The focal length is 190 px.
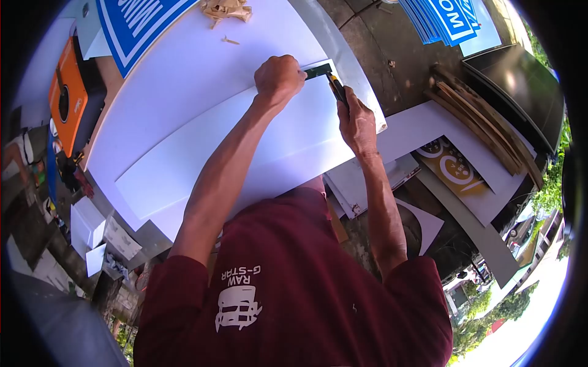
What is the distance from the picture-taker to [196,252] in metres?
0.22

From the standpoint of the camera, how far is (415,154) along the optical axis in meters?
1.00

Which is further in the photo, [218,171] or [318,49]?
[318,49]

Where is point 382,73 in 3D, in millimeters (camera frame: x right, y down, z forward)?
(614, -762, 952)

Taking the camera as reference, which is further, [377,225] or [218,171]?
[377,225]

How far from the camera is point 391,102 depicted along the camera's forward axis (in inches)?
41.24

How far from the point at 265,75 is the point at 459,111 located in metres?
1.46

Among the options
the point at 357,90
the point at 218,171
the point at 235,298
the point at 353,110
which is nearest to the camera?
the point at 235,298

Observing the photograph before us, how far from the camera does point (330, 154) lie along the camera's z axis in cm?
50.3

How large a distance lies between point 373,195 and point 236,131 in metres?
0.28

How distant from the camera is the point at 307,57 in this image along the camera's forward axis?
364 mm

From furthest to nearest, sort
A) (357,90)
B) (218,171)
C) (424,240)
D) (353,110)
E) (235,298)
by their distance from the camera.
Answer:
(424,240)
(357,90)
(353,110)
(218,171)
(235,298)

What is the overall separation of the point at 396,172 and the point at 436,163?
0.29 metres

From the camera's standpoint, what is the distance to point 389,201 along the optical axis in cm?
34.2

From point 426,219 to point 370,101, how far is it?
752 millimetres

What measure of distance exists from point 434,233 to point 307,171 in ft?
2.47

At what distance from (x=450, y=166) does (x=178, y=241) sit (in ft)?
4.25

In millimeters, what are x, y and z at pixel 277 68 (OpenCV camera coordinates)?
(-20, -207, 274)

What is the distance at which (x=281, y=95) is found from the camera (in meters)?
0.28

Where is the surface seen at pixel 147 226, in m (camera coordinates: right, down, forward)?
(-0.688, 0.180, 0.708)

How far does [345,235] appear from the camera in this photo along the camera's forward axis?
1.07 m

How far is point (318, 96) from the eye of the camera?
45.0 centimetres
